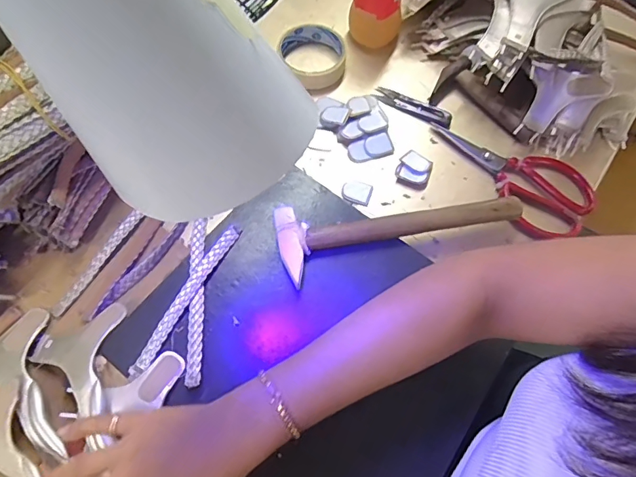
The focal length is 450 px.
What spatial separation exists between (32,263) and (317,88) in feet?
1.223

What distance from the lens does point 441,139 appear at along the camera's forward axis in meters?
0.540

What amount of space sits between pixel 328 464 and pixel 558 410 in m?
0.212

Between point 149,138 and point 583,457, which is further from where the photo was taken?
point 583,457

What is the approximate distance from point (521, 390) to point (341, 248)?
0.709 feet

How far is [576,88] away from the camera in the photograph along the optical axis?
0.504 m

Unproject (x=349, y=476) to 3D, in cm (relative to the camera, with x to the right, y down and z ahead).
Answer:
(2.7, 20.2, 38.4)

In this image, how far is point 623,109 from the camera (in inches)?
20.85

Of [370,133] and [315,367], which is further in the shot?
[370,133]

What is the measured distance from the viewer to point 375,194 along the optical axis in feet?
1.665

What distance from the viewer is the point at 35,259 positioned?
46.8 centimetres

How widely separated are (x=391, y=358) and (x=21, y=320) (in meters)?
0.354

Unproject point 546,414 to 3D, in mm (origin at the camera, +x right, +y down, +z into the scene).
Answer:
(127, 97, 251)

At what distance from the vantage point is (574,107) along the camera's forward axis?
509 mm

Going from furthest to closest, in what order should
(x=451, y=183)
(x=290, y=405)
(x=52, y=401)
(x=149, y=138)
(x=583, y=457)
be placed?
1. (x=451, y=183)
2. (x=52, y=401)
3. (x=290, y=405)
4. (x=583, y=457)
5. (x=149, y=138)

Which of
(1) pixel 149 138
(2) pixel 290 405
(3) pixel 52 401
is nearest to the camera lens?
(1) pixel 149 138

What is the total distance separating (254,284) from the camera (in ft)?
1.448

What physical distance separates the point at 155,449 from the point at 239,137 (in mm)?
250

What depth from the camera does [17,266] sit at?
461 millimetres

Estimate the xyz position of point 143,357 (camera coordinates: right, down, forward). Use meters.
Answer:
(-0.156, 0.107, 0.407)

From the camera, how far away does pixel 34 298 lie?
17.74 inches

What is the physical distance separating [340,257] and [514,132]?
0.268 m

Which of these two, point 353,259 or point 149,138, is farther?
point 353,259
